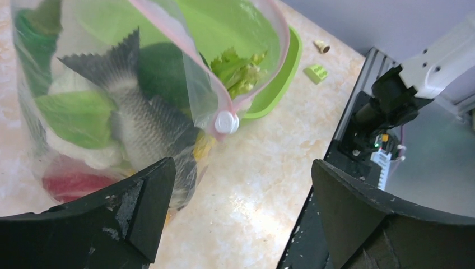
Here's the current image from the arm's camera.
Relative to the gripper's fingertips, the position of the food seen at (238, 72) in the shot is higher.
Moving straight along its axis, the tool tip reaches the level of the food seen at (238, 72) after 111 mm.
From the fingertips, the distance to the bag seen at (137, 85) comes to 108 mm.
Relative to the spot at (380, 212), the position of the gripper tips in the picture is higher.
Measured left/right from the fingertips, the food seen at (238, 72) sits 3 mm to the left.
